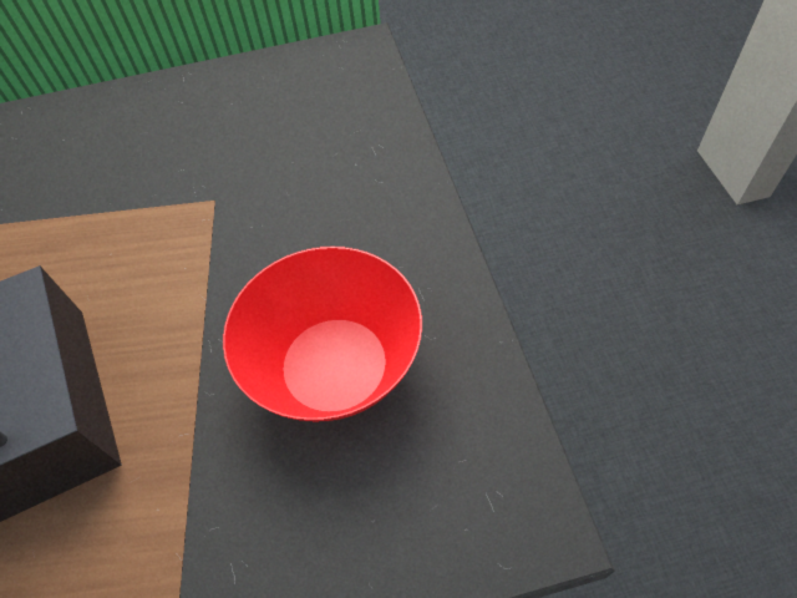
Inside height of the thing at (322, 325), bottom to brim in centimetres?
5.8

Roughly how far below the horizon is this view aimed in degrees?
57

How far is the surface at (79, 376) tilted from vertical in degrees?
0

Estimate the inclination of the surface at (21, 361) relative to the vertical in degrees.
90

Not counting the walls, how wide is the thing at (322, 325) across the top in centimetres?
13.9

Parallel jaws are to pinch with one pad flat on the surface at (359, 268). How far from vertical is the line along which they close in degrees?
67

